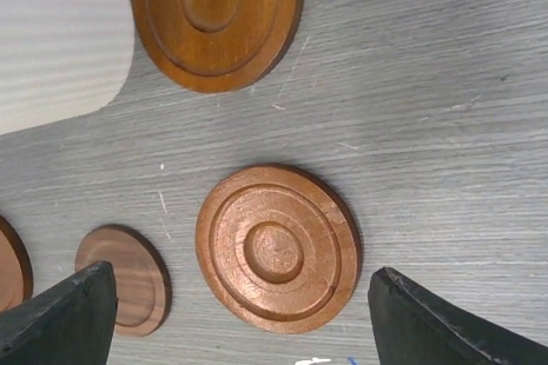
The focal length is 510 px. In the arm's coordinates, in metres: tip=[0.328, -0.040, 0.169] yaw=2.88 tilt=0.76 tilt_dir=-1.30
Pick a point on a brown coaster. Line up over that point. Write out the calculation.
Brown coaster: pixel (277, 236)
Going straight down, the gripper lands at: (368, 185)
Error right in the image ≈ -0.054 m
Error up in the image ≈ -0.035 m
Image right, in the arm's axes = (cos(yaw), sin(yaw)) = (cos(2.88), sin(2.88)) = (-0.966, 0.259)
Image up, in the arm's axes = (-sin(yaw), cos(yaw)) = (-0.259, -0.966)
Move = error right × image right + error up × image up = -0.054 × (-0.966, 0.259) + (-0.035) × (-0.259, -0.966) = (0.061, 0.020) m
Target = tip + move = (0.328, -0.040) + (0.061, 0.020) = (0.389, -0.020) m
Distance to move = √(0.061² + 0.020²) = 0.064 m
Lined up before the move (within 0.02 m)? 0.064 ≥ 0.02, so no
